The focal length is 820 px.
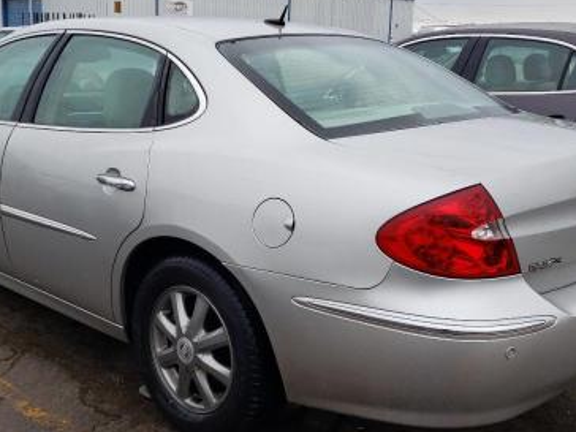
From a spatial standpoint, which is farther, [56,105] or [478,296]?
[56,105]

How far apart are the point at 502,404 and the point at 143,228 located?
1.35 m

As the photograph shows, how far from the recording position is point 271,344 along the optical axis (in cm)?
263

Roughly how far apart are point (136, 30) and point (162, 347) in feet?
4.30

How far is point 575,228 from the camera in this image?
2599mm

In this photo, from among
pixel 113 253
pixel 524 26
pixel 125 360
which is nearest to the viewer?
pixel 113 253

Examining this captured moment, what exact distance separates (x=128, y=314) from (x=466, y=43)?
12.2 feet

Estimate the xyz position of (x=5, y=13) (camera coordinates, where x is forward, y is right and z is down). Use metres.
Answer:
(33.81, -11.86, -8.51)

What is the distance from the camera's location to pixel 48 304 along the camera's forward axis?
3.58 m

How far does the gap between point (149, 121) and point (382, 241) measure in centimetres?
117

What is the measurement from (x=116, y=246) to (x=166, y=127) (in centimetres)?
49

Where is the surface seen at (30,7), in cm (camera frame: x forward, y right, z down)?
(3252, -1037, -842)

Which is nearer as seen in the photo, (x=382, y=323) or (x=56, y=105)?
(x=382, y=323)

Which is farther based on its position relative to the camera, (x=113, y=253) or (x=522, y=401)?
(x=113, y=253)

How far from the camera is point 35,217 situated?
134 inches

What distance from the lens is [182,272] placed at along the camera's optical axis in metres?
2.81

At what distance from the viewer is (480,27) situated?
5960 mm

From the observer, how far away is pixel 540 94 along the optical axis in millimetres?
5485

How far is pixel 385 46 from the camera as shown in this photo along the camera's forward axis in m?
3.77

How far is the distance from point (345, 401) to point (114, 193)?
1.16 meters

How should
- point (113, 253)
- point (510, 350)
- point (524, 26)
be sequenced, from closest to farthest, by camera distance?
point (510, 350), point (113, 253), point (524, 26)

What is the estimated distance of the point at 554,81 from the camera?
214 inches

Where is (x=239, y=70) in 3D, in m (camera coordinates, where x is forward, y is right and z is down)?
(2.97, -0.18, -0.53)
